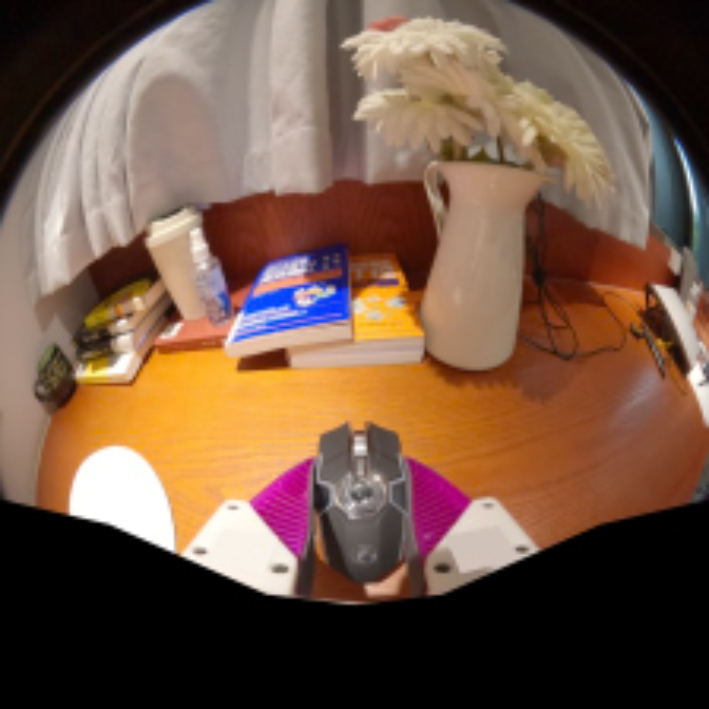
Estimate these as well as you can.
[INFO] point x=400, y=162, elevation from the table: 20.6 centimetres
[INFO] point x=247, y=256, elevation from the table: 6.6 centimetres
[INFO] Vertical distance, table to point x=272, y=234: 9.7 centimetres
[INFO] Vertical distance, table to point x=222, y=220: 14.0 centimetres
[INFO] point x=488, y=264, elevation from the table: 12.2 centimetres
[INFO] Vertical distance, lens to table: 22.6 centimetres
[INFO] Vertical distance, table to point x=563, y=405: 0.0 centimetres
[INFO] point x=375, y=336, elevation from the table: 3.7 centimetres
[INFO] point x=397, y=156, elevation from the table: 21.3 centimetres
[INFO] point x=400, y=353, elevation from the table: 1.5 centimetres
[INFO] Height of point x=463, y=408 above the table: 0.0 centimetres
